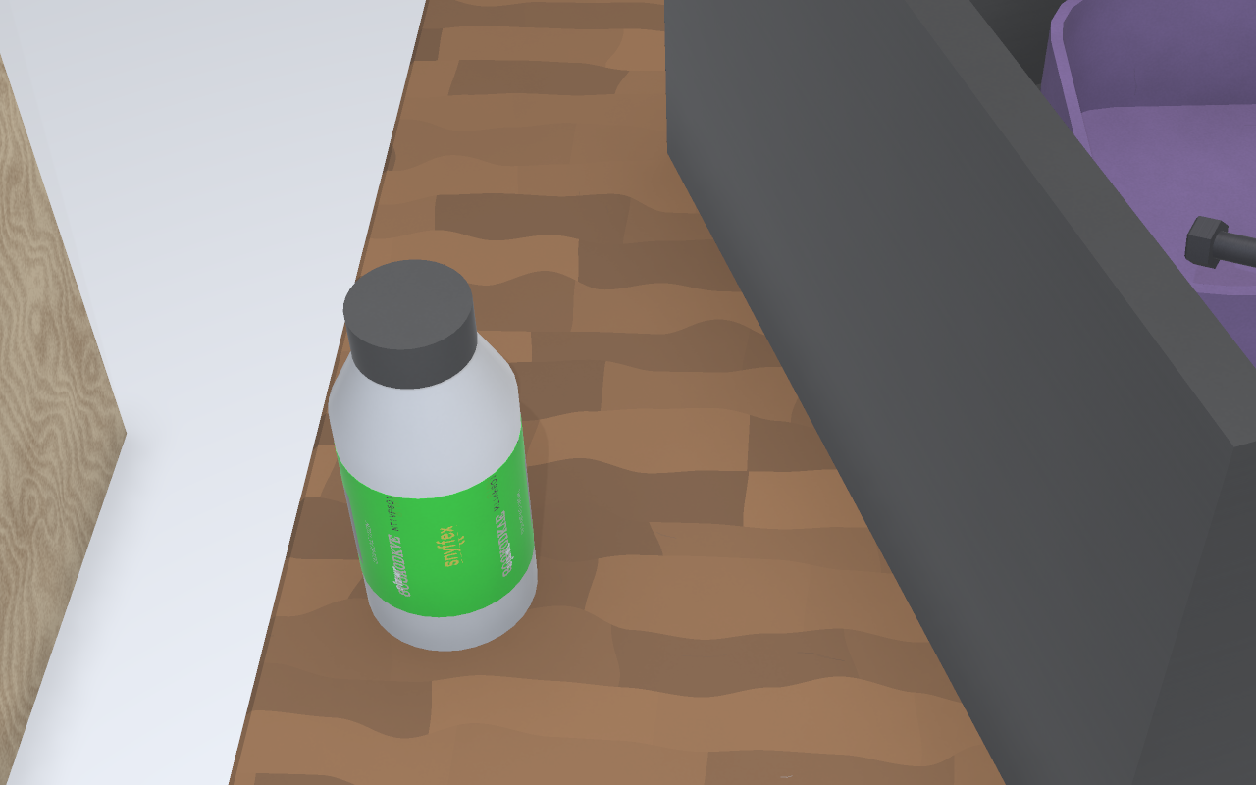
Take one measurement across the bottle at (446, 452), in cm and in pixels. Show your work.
Real span: about 4.5 cm
Endpoints: (341, 473), (522, 437)
Span in the image = sqrt((522 - 341)^2 + (473 - 437)^2) = 185 px
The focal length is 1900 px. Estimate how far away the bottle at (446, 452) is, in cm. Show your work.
Depth = focal length * real span / span in the image = 1900 * 4.5 / 185 = 46.2 cm
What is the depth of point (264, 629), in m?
1.258
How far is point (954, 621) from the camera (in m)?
0.474
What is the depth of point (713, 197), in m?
0.594
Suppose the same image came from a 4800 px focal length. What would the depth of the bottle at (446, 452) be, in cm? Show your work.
Depth = focal length * real span / span in the image = 4800 * 4.5 / 185 = 116.8 cm
